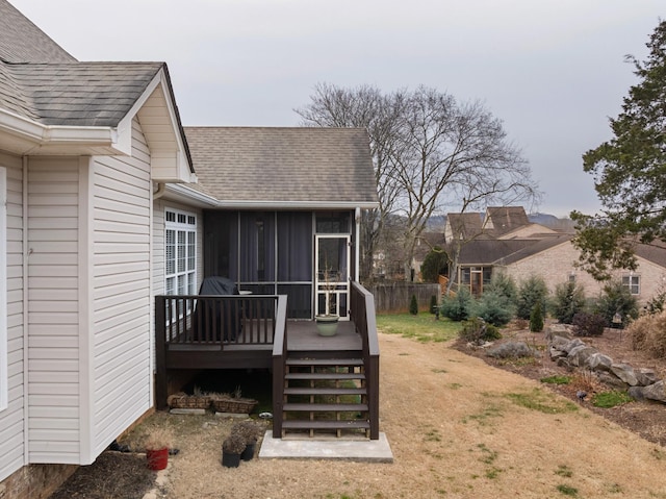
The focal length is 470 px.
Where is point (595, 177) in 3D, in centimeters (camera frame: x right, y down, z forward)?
(696, -190, 1254)

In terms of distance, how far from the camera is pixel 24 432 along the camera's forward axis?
4.13m

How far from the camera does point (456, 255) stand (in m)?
26.8

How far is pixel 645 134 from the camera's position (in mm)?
10945

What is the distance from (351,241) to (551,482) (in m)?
6.32

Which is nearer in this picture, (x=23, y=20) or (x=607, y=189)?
(x=23, y=20)

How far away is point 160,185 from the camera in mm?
6391

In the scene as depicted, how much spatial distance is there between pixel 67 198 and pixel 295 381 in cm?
497

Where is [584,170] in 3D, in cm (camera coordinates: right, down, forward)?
(672, -212, 1267)

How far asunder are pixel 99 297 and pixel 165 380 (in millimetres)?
2996

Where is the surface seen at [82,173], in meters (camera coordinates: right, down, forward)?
(-2.23, -0.68, 4.21)

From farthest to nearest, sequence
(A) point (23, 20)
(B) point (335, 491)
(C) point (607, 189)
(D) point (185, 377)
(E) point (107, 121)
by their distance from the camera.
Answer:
(C) point (607, 189), (D) point (185, 377), (A) point (23, 20), (B) point (335, 491), (E) point (107, 121)

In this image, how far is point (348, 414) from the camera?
22.9ft

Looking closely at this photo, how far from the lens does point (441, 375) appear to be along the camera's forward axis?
9891 mm

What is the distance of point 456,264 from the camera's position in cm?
2723

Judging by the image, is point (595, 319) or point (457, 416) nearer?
point (457, 416)

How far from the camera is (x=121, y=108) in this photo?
13.1 ft

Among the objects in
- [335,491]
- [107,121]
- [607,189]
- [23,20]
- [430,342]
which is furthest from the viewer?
[430,342]

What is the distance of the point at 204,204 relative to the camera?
9.14 metres

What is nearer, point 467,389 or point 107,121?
point 107,121

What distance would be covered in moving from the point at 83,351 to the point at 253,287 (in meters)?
6.15

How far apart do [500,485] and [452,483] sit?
0.50 meters

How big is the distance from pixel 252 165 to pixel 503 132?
1929cm
